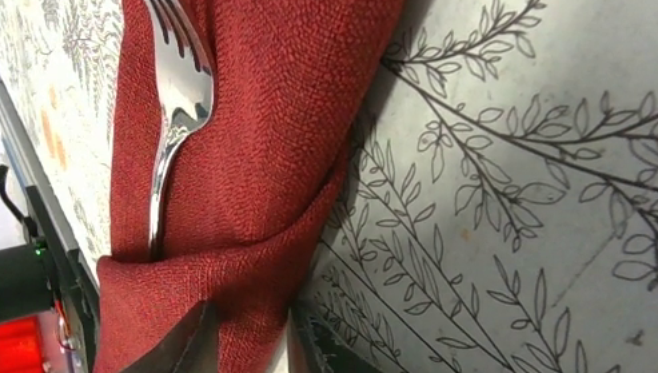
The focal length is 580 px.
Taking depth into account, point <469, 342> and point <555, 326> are 18 millimeters apart.
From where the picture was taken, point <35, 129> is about 463 millimeters away.
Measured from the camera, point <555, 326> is 89 millimeters away.
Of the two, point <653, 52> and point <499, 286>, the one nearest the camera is point <653, 52>.
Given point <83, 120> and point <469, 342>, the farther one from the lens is point <83, 120>.
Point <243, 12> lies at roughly 113 millimeters from the camera.
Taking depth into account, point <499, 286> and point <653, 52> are 40 millimeters apart.
